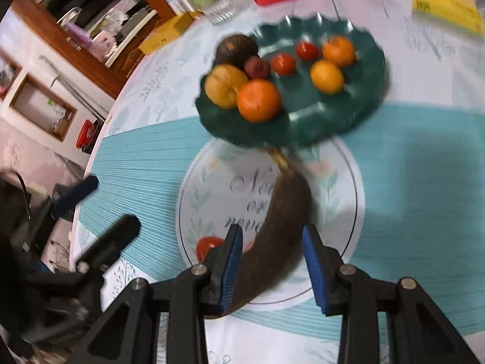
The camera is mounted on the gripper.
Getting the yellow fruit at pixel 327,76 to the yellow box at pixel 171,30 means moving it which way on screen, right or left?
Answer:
Left.
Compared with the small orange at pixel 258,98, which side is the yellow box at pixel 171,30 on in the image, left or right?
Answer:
Left.
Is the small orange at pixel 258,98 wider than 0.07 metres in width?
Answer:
No.
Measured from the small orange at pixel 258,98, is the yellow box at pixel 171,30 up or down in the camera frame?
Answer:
Up.
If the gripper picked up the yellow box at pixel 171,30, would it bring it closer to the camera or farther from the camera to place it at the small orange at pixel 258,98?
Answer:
Closer.
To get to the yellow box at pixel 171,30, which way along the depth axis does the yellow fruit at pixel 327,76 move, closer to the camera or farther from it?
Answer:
Farther.
